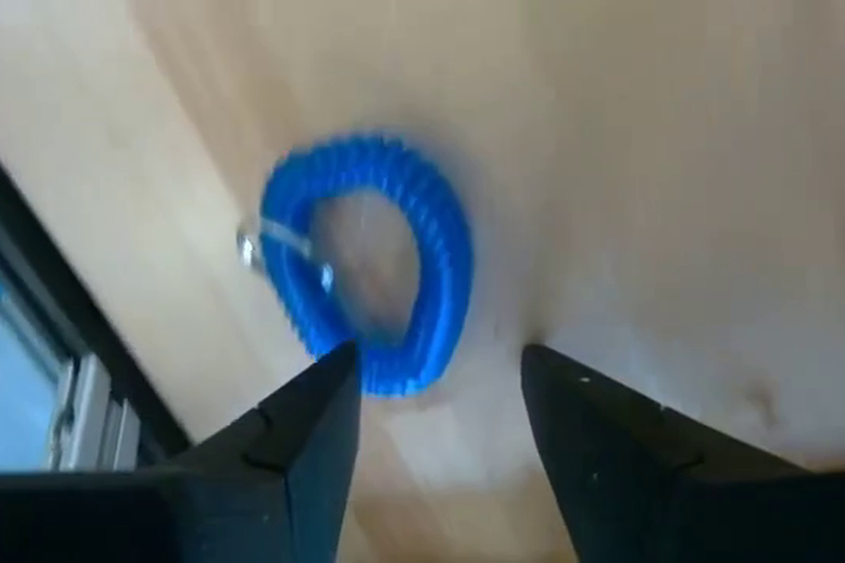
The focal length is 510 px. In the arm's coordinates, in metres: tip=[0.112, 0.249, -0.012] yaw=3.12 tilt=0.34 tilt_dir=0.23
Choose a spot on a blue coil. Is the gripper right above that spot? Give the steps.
Blue coil: at (376, 258)
Spot straight below the gripper: (452, 364)
Error right in the picture ≈ -0.017 m
Error up in the picture ≈ 0.023 m
Picture right, in the arm's axes = (cos(yaw), sin(yaw)) = (cos(3.12), sin(3.12)) = (-1.000, 0.022)
Picture up, in the arm's axes = (-sin(yaw), cos(yaw)) = (-0.022, -1.000)
Move = error right * picture right + error up * picture up = -0.017 * (-1.000, 0.022) + 0.023 * (-0.022, -1.000) = (0.016, -0.023) m
Target = tip + move = (0.112, 0.249) + (0.016, -0.023) = (0.128, 0.226) m
Length of the move = sqrt(0.016^2 + (-0.023)^2) = 0.028 m
Lined up (within 0.02 m)? 0.028 >= 0.02, so no
